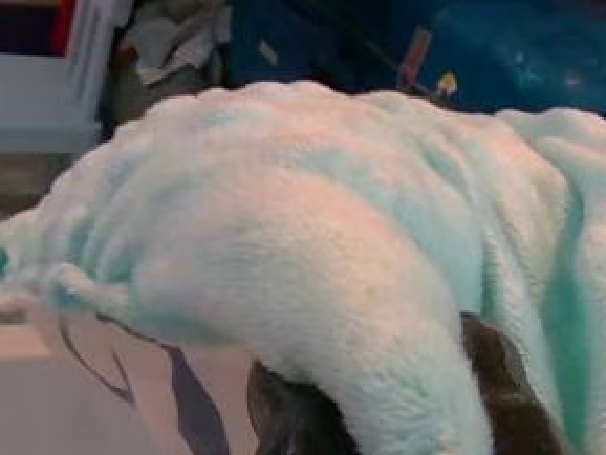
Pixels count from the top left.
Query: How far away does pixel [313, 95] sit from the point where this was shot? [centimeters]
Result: Roughly 14.3 centimeters from the viewpoint.
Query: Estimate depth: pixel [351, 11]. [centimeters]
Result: Somewhere near 92.7 centimeters.
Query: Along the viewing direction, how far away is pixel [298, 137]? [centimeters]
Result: 11.0 centimeters.
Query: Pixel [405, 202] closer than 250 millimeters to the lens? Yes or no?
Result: Yes.
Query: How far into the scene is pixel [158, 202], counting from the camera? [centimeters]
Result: Estimated at 11.5 centimeters.
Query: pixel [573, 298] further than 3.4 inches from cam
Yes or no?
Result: Yes.
